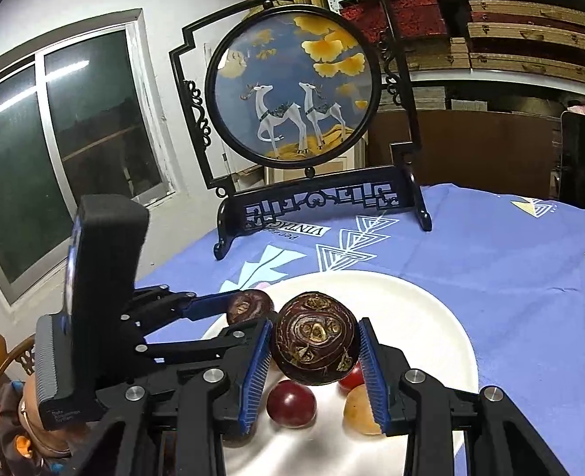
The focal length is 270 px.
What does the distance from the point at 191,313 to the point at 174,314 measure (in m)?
0.01

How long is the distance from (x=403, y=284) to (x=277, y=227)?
326 mm

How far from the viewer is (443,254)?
13.14 inches

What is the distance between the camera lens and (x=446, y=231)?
38.5 cm

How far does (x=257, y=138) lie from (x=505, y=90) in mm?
1005

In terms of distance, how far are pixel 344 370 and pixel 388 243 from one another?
0.33 meters

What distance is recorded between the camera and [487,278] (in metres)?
0.27

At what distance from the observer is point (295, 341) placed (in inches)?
3.93

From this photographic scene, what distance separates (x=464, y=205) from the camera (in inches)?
17.24

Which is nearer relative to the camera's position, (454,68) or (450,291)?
(450,291)

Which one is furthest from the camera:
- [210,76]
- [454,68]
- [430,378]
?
[454,68]

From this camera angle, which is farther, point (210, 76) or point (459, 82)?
point (459, 82)

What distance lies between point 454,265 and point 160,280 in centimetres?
49.6

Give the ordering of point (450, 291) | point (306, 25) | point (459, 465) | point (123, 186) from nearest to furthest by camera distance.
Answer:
point (459, 465)
point (450, 291)
point (306, 25)
point (123, 186)

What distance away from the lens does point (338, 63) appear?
37.4 cm

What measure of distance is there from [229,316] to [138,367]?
10.2 cm

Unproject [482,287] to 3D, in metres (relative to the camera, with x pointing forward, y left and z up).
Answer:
(0.257, -0.222, -0.055)

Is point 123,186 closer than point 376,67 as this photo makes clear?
No

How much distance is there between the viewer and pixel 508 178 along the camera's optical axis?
780 mm

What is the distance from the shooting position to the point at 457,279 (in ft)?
0.93

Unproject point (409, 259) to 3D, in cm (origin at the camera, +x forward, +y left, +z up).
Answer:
(34.8, -16.1, -2.8)

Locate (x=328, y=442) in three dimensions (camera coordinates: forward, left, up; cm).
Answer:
(16.0, -2.4, -15.4)

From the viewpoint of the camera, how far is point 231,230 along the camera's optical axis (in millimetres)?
536
